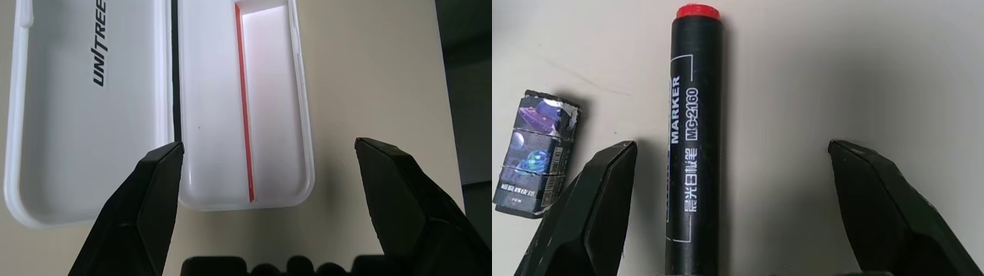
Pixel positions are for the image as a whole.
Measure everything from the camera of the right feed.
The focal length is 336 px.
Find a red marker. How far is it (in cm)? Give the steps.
Position in the image: (693, 143)
Opposite edges: (669, 143), (720, 145)
Size in the image = √((720 - 669)² + (145 - 143)²) = 51 px
Real size ≈ 1.8 cm
Depth = focal length · real size / size in the image = 336 · 1.8 / 51 = 11.9 cm
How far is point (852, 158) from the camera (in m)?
0.10
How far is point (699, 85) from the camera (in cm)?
11.6
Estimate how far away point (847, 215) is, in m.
0.11
